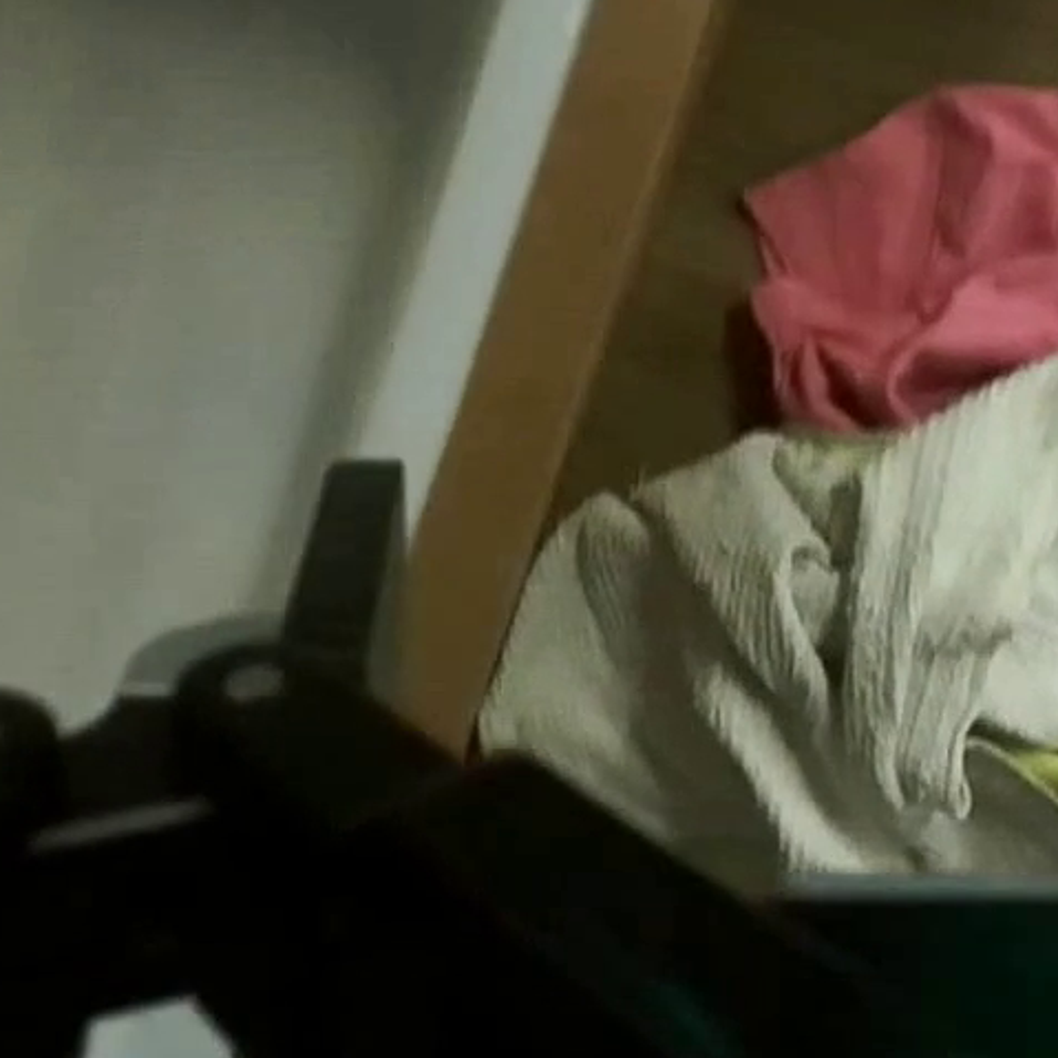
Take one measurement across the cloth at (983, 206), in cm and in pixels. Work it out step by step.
Actual size ≈ 10.7 cm
Edge pixels: (957, 89), (1020, 365)
Size in the image = √((1020 − 957)² + (365 − 89)²) = 283 px
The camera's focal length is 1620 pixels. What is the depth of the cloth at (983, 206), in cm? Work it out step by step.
Distance = focal length × actual size ÷ size in the image = 1620 × 10.7 ÷ 283 = 61.3 cm
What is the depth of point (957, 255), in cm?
60.9
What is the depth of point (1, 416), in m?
0.425
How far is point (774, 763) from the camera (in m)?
0.603
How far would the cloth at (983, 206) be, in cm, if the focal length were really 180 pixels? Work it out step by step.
Distance = focal length × actual size ÷ size in the image = 180 × 10.7 ÷ 283 = 6.8 cm
